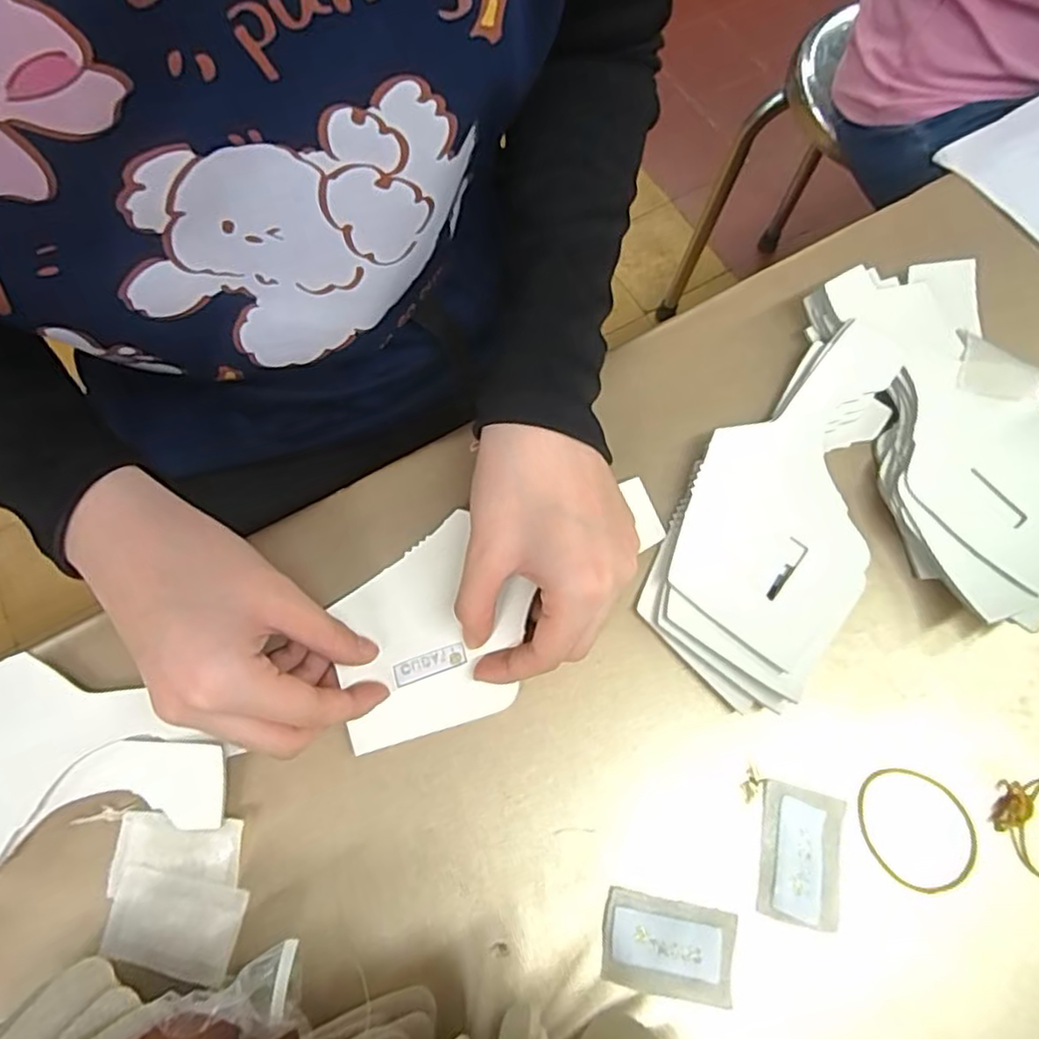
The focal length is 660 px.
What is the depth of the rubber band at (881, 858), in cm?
29.0
